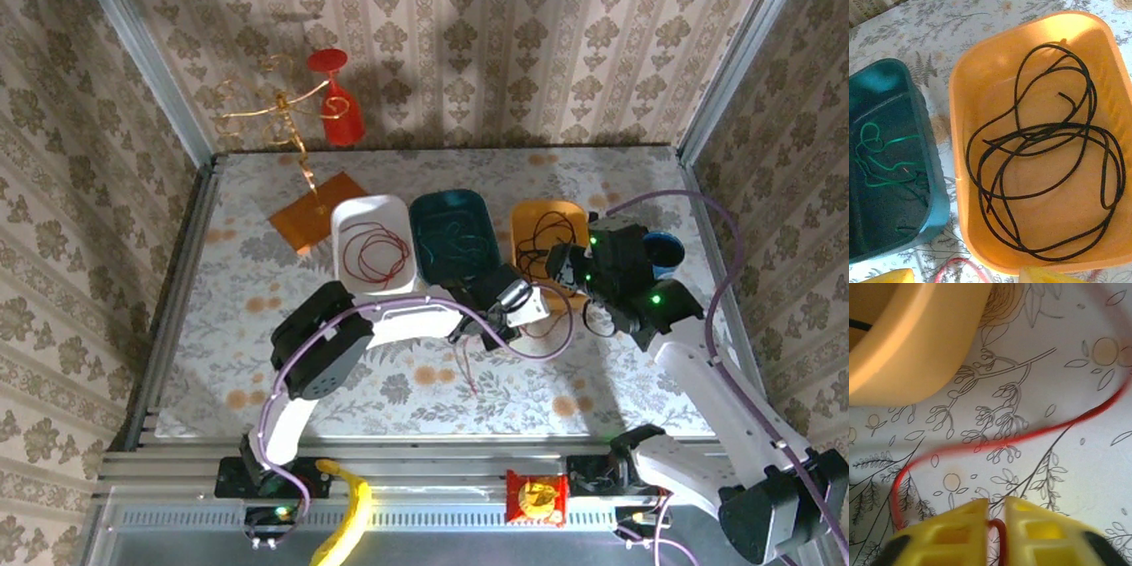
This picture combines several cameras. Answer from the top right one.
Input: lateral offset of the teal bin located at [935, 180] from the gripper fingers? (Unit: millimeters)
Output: Left: 27 millimeters
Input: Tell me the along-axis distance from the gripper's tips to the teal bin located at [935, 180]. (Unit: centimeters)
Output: 18.7 centimeters
